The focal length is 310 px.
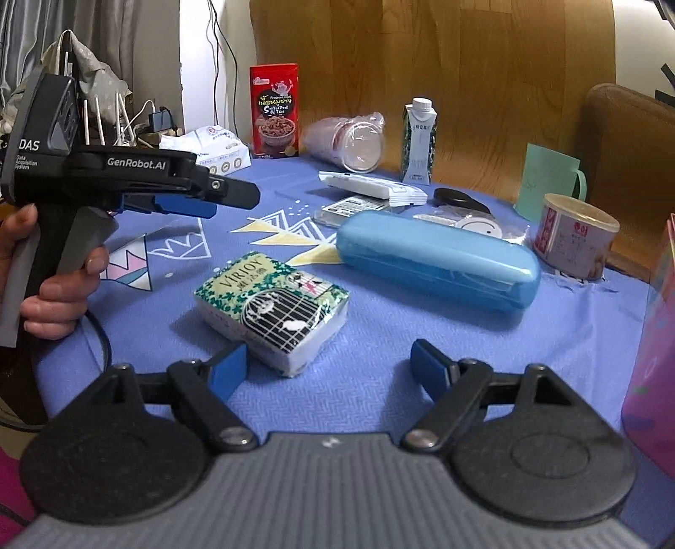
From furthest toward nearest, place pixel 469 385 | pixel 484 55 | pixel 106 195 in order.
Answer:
1. pixel 484 55
2. pixel 106 195
3. pixel 469 385

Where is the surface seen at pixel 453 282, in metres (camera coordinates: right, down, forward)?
(0.077, 0.009, 0.185)

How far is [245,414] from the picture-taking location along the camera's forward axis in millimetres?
126

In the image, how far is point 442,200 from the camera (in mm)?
352

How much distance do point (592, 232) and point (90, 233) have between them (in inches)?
15.11

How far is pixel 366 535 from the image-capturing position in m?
0.033

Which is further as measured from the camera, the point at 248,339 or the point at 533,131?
the point at 533,131

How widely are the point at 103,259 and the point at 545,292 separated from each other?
31.7 centimetres

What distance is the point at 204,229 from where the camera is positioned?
294mm

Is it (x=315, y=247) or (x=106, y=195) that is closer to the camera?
(x=106, y=195)

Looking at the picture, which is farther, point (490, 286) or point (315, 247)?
point (315, 247)

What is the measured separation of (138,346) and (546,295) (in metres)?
0.284

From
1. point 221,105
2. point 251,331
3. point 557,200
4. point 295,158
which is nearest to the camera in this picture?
point 251,331

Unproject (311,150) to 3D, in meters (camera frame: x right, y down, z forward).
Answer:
(-0.033, -0.220, 0.556)

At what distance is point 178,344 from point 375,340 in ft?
0.374

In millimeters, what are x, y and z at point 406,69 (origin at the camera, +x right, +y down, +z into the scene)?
(141, -366, 480)

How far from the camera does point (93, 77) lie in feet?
1.858

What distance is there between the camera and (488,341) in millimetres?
162

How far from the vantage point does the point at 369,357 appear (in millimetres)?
157

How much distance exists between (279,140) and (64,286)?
508mm

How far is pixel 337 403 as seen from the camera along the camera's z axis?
132 mm

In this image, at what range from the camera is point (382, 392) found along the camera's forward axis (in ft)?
0.451

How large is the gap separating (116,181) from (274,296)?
105 millimetres
